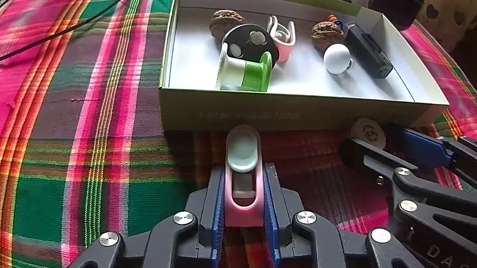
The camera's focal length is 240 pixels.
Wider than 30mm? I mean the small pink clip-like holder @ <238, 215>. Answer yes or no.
no
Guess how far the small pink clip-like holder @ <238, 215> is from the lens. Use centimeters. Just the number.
9.9
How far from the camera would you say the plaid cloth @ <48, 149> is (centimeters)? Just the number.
11.3
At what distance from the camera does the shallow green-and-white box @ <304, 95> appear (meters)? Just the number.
0.126
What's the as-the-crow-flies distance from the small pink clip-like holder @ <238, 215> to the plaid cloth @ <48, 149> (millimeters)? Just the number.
118
